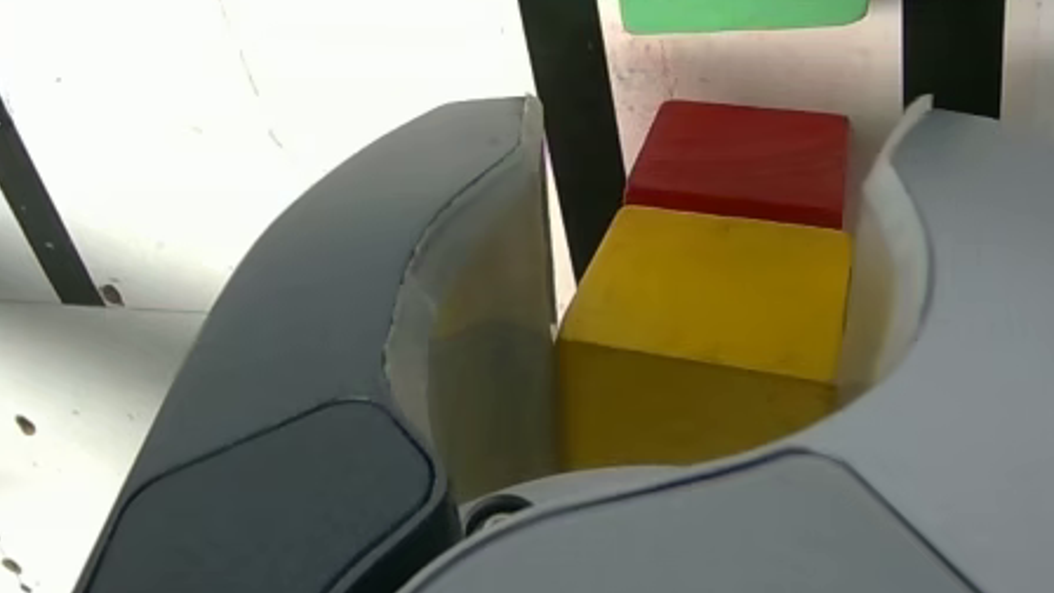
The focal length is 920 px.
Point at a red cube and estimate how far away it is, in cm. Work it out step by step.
Position in the image: (737, 161)
Endpoints: (642, 150), (846, 172)
Span in the image = sqrt((846 - 642)^2 + (172 - 150)^2) = 205 px
Physical span ≈ 3.9 cm
Depth = focal length * physical span / span in the image = 920 * 3.9 / 205 = 17.5 cm
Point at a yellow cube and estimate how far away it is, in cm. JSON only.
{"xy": [732, 302], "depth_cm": 14.1}
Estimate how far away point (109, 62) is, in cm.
25.2
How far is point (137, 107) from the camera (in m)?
0.256
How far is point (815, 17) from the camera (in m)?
0.146
